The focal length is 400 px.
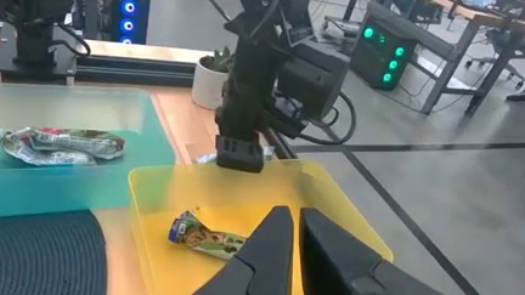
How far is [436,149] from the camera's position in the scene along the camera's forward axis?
290.4 centimetres

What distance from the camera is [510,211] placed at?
8.019 feet

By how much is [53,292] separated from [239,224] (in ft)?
0.726

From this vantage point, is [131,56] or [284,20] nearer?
[284,20]

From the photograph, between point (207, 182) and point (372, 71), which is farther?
point (372, 71)

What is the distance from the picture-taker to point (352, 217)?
476mm

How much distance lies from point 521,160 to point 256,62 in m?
3.392

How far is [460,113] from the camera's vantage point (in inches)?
143.95

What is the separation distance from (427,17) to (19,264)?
4.124 m

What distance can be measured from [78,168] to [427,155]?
271.9cm

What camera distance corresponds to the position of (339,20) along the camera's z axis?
15.890 feet

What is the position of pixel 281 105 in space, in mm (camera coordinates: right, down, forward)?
(23, -53, 502)

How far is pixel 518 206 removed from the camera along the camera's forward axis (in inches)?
99.73

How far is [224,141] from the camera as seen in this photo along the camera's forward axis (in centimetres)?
47.7

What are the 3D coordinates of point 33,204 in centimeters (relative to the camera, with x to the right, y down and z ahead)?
(-24.7, 6.2, 41.1)

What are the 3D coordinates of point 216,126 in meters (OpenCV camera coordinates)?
(-0.079, -0.035, 0.679)

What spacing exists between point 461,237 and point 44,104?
2142 mm

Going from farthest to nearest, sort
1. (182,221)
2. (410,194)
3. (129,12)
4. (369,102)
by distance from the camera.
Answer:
(369,102)
(129,12)
(410,194)
(182,221)

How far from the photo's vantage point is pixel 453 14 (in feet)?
9.637

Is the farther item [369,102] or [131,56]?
[369,102]

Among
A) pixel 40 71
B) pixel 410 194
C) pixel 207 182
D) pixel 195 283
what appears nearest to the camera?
pixel 195 283

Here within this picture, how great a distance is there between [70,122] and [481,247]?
7.066ft

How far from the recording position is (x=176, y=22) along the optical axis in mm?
3692
